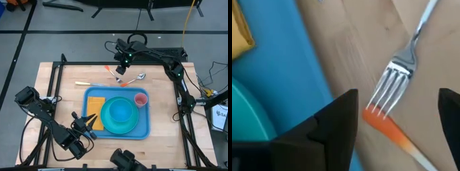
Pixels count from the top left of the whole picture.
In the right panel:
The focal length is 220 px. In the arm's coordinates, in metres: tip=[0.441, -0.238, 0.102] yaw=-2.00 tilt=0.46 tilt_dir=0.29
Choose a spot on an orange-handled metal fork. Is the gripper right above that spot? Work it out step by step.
Orange-handled metal fork: pixel (405, 58)
Spot straight below the gripper: (420, 78)
Error right in the image ≈ -0.014 m
Error up in the image ≈ 0.018 m
Image right, in the arm's axes = (cos(yaw), sin(yaw)) = (cos(-2.00), sin(-2.00)) = (-0.416, -0.909)
Image up, in the arm's axes = (-sin(yaw), cos(yaw)) = (0.909, -0.416)
Move = error right * image right + error up * image up = -0.014 * (-0.416, -0.909) + 0.018 * (0.909, -0.416) = (0.022, 0.005) m
Goal = tip + move = (0.441, -0.238) + (0.022, 0.005) = (0.463, -0.233) m
Length of the move = sqrt(0.022^2 + 0.005^2) = 0.023 m
Lined up (within 0.02 m)? 0.023 >= 0.02, so no
